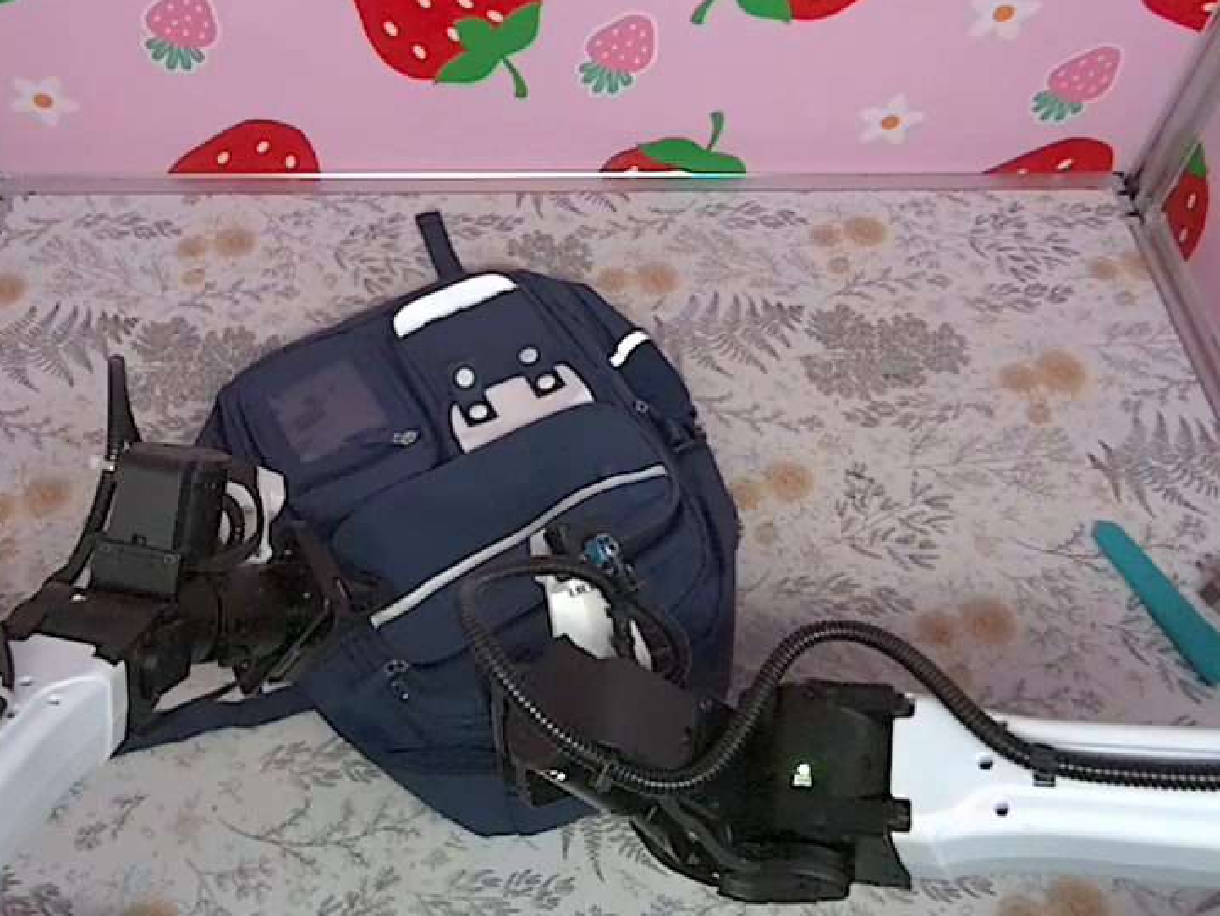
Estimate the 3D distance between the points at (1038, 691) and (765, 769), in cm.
48.2
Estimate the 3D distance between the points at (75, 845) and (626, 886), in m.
0.375
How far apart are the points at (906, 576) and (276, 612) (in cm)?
50.7
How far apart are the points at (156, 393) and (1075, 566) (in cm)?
77.6
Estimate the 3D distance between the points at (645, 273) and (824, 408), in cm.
21.5
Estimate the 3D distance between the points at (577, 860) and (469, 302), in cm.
45.1
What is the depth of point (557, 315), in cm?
106.0
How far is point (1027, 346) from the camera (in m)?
1.119
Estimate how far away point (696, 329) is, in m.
1.134
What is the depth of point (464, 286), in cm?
108.2
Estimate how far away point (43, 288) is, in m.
1.164
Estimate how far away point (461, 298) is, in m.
1.075
